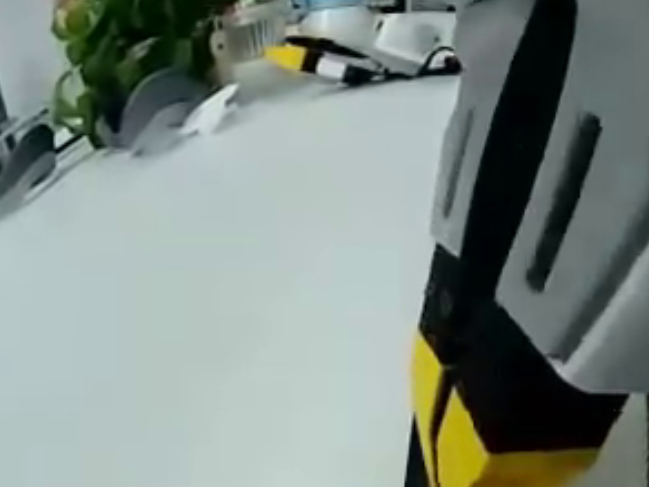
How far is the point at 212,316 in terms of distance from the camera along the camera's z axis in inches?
9.22

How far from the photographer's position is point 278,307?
8.97 inches

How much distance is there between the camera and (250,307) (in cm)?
23.2

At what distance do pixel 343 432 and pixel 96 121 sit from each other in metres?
0.576

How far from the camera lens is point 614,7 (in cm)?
4.7

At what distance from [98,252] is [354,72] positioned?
1.143 ft

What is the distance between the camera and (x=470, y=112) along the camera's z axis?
96mm

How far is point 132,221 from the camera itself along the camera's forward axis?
0.368m

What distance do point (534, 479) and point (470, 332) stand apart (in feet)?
0.103

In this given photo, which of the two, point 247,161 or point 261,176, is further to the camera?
point 247,161

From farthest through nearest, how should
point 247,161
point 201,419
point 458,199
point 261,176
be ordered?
point 247,161 > point 261,176 > point 201,419 > point 458,199

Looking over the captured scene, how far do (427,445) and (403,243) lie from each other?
0.157 meters

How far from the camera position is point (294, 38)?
24.15 inches

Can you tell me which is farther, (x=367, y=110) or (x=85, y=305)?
(x=367, y=110)

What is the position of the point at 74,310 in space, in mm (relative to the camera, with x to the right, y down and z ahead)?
(-169, 30, 282)

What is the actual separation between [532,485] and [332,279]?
169 millimetres

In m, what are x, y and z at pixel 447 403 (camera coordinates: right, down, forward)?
(0.027, 0.035, 0.097)

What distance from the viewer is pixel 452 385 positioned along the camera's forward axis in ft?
0.299

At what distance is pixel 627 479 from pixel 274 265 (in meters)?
0.201

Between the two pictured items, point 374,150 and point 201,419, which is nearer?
point 201,419

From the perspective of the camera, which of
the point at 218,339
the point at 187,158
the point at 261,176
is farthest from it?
the point at 187,158

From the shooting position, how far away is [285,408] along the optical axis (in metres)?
0.175

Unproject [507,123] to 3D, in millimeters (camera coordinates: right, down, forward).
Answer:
(34, -25, 86)
